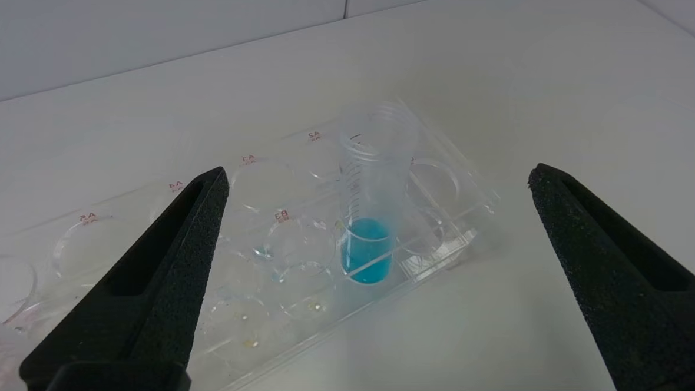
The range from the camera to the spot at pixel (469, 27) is 417 mm.
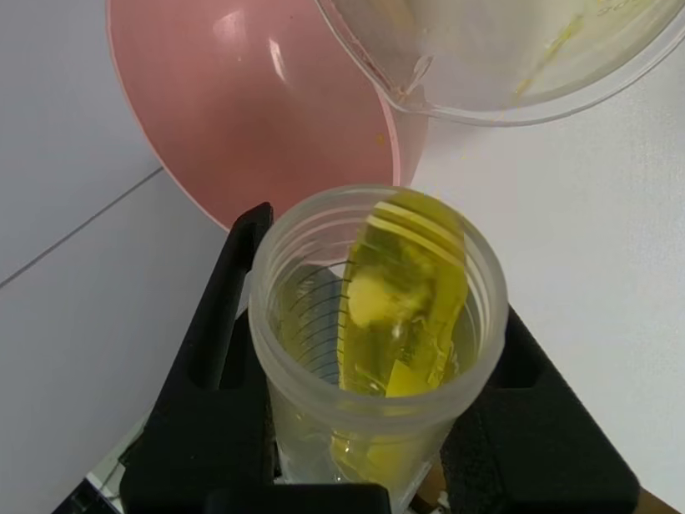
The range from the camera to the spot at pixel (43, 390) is 435 mm.
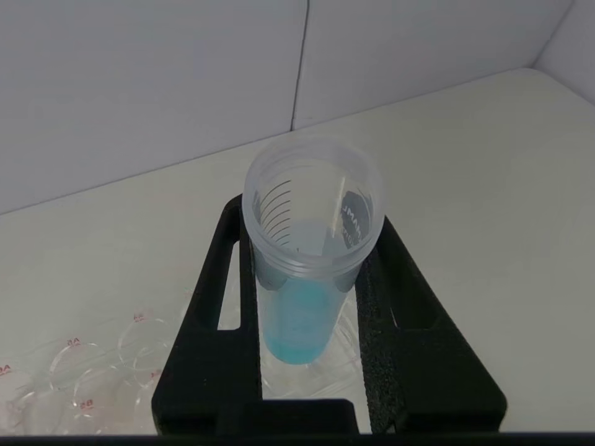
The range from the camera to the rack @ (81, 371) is 280 mm.
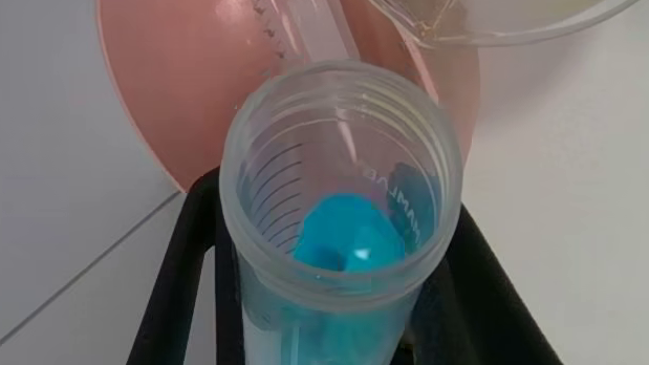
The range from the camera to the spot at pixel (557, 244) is 296 mm.
